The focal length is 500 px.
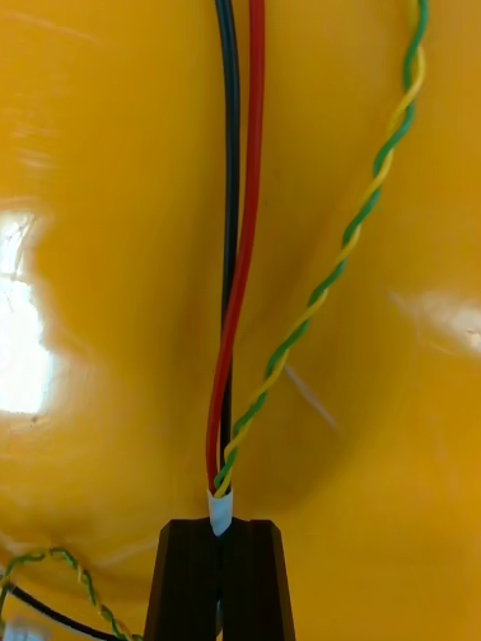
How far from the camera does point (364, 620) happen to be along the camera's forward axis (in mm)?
152

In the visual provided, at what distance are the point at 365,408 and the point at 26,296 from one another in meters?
0.074

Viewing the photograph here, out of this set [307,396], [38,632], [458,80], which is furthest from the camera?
[38,632]

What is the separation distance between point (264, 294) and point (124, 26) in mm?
57

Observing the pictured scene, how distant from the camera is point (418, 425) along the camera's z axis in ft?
0.367

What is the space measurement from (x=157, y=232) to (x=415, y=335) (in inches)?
2.19

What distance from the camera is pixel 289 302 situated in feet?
0.356

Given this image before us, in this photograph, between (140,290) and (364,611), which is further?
(364,611)

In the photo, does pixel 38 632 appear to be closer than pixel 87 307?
No

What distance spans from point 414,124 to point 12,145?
0.241 feet

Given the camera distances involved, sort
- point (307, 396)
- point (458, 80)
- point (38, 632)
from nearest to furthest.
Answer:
point (458, 80) → point (307, 396) → point (38, 632)

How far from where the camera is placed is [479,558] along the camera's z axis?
0.138 m

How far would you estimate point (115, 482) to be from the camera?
11.6cm

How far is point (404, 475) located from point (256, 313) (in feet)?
0.169

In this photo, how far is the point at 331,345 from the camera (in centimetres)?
10.6

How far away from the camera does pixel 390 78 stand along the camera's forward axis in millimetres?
88

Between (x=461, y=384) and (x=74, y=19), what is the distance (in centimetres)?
10.1

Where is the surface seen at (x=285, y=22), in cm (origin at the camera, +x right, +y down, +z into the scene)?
(0.8, -5.1, 8.4)

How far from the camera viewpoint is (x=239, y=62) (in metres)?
0.087

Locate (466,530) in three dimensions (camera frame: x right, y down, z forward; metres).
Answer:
(0.057, 0.053, 0.131)

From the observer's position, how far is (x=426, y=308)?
10.0 cm

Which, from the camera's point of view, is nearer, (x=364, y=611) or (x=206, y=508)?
(x=206, y=508)

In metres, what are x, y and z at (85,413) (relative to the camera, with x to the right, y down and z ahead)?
(-0.033, 0.020, 0.107)
